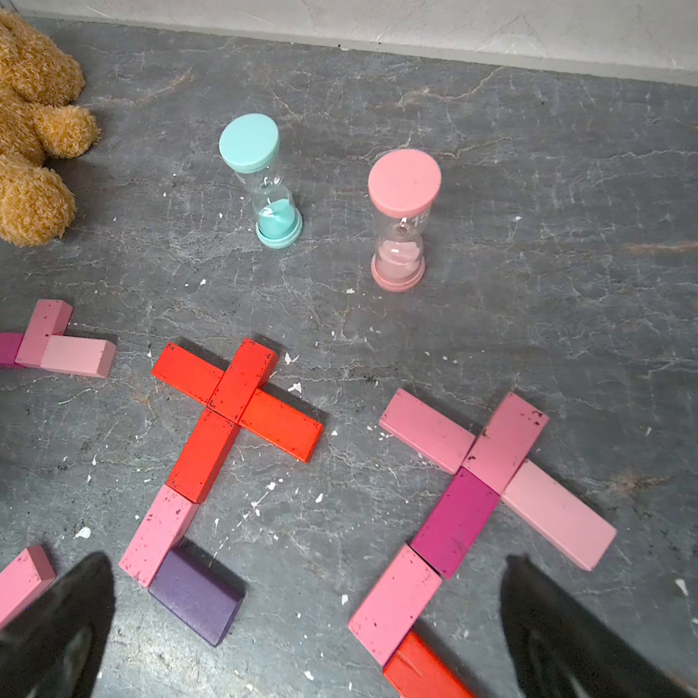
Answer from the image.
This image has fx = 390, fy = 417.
From the end effector fingertips to the red block near (x=427, y=671) it is 198mm.
